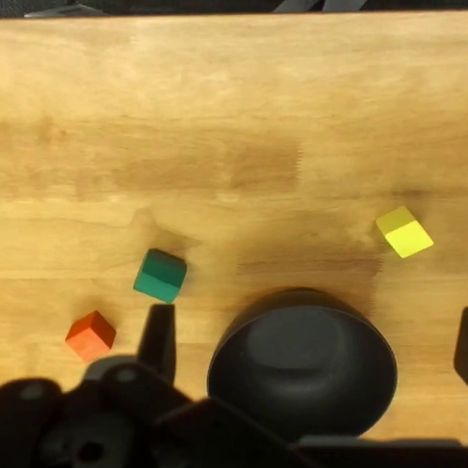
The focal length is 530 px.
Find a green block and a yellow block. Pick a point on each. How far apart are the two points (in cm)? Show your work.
Green block: pixel (161, 276), depth ≈ 46.3 cm
Yellow block: pixel (405, 231), depth ≈ 44.1 cm
Gap in the image plane ≈ 21.0 cm
Depth gap = 46.3 - 44.1 = 2.2 cm
Straight-line distance = √(gap in the image plane² + depth gap²) = √(21.0² + 2.2²) = 21.1 cm
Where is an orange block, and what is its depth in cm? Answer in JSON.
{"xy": [91, 336], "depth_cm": 50.3}
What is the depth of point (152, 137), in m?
0.44
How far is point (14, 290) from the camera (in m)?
0.52
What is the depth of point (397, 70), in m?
0.41
